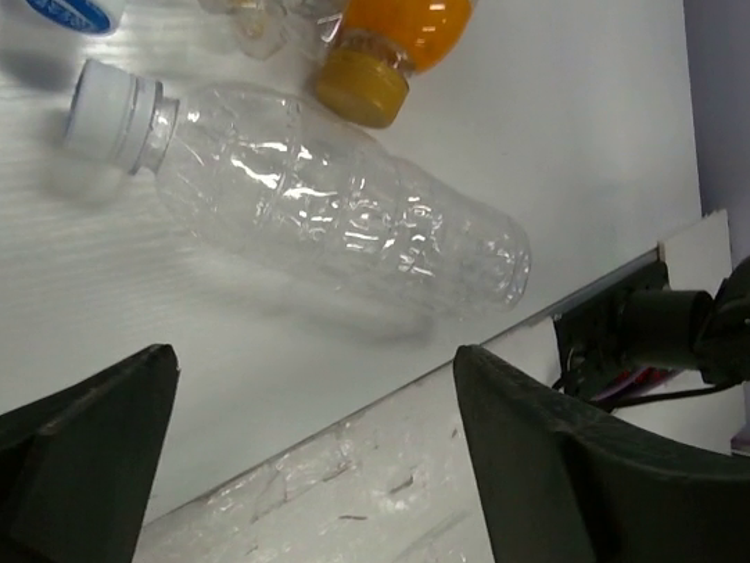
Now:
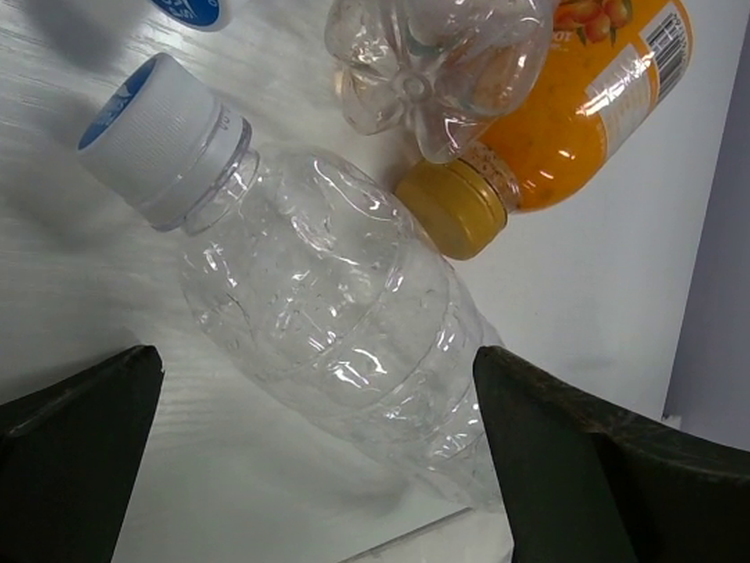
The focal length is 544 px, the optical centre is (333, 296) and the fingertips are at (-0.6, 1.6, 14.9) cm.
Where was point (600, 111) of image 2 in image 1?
out of view
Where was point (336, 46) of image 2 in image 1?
[211, 4]
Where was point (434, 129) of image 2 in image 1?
[305, 35]
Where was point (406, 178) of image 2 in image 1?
[318, 80]
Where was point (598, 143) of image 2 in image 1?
out of view
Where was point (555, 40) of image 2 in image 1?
out of view
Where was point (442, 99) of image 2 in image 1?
[295, 10]
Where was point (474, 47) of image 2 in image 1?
out of view
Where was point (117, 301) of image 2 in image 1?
[138, 238]
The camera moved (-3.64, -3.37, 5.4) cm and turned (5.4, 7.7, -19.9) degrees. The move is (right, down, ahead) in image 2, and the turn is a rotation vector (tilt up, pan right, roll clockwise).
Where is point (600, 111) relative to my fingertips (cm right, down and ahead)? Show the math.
In image 1: out of view, so can't triangulate
Depth: about 18.4 cm
Right of the camera = (x - centre x) * depth / focal length = (600 - 333) * 18.4 / 544 = 9.0 cm
Down from the camera = (y - centre y) * depth / focal length = (111 - 296) * 18.4 / 544 = -6.3 cm
Offset = (right, down, depth) - fingertips = (9.0, -6.3, 18.4) - (-0.6, 1.6, 14.9) = (9.6, -7.9, 3.5) cm
If I closed now, would that point be between the fingertips? no
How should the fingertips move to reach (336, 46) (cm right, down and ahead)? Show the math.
In image 1: (211, 4)
Lens distortion: small
With the camera's turn undone = (211, 4) rotated by (-5.4, -7.7, 19.9) degrees = (238, 24)
Shift in x = 238 - 336 = -98 px
Pixels from centre = 238 - 333 = -95 px
Depth = (focal length * move right - pixels from centre * move ahead) / shift = (544 * (-3.64) - (-95) * 5.4) / (-98) = (-1980.16 - (-513)) / (-98) = -1467.16 / (-98) = 15.0 cm
Right of the camera = (x - centre x) * depth / focal length = (336 - 333) * 15.0 / 544 = 0.1 cm
Down from the camera = (y - centre y) * depth / focal length = (46 - 296) * 15.0 / 544 = -6.9 cm
Offset = (right, down, depth) - fingertips = (0.1, -6.9, 15.0) - (-0.6, 1.6, 14.9) = (0.7, -8.5, 0.1) cm
If I closed now, would that point be between the fingertips? no
